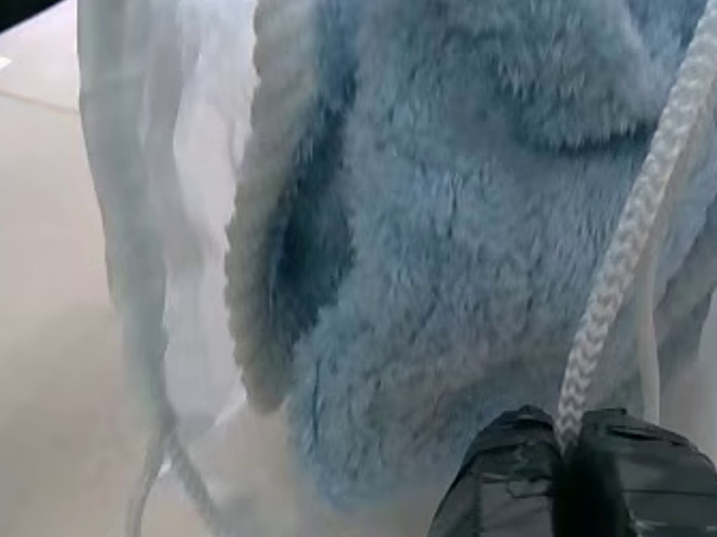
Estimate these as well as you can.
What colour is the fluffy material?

Light blue

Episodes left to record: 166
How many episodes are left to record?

166 episodes

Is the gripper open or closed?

It looks closed on a white cord.

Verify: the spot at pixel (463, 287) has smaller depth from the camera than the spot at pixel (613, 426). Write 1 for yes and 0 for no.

0

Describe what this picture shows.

A close view of fluffy blue fabric beside a thick pale ribbed edge and translucent white material, with white cords hanging down and dark gripper fingers at the bottom holding a braided cord.

